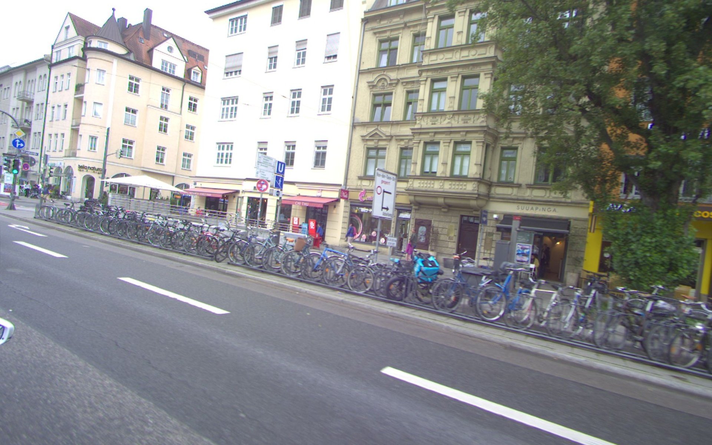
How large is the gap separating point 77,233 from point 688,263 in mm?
20379

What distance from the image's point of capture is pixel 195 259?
36.8ft

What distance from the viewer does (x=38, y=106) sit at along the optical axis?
172 feet

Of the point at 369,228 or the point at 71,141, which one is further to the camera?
the point at 71,141

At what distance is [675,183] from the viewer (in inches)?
375

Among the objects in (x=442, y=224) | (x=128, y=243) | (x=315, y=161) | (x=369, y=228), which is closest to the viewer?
(x=128, y=243)

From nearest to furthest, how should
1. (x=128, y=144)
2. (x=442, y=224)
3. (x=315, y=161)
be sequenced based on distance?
(x=442, y=224)
(x=315, y=161)
(x=128, y=144)

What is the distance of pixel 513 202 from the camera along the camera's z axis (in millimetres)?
18572

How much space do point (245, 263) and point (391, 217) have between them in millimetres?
5284

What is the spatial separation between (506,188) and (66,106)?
55.7 m

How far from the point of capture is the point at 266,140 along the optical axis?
27.9m

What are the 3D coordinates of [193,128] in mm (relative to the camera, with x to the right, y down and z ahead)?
(-23023, -13998, 51259)

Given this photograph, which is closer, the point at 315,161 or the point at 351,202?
the point at 351,202

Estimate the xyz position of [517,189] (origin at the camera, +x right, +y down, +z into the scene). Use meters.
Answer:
(8.06, -2.08, 18.49)

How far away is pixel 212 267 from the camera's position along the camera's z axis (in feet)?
33.4

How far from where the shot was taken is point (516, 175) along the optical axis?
61.1 feet

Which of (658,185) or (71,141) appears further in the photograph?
(71,141)

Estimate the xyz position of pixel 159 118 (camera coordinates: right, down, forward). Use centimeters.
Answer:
(-2551, -1415, 4713)

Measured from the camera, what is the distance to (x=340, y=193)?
22789mm

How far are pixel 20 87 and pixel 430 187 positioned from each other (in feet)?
229

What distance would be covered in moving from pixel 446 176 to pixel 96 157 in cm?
4318

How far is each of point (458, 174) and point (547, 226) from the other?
512cm

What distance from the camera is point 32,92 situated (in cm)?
5462
